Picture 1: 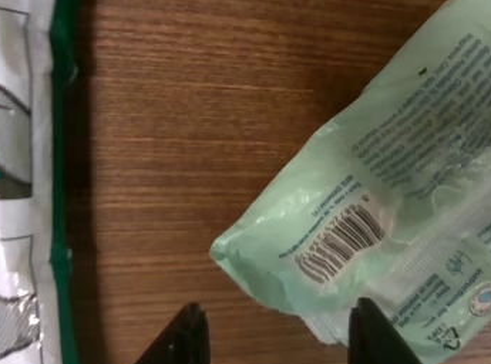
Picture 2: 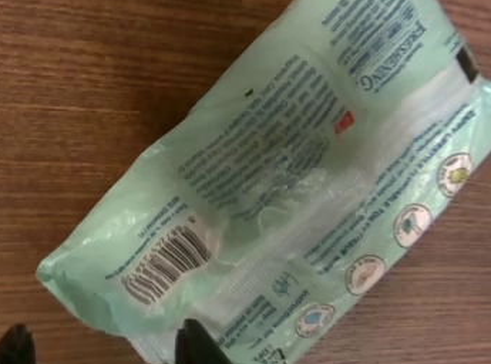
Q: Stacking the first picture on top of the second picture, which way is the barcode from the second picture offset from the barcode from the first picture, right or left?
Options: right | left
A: left
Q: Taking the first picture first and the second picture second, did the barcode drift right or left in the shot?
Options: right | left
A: left
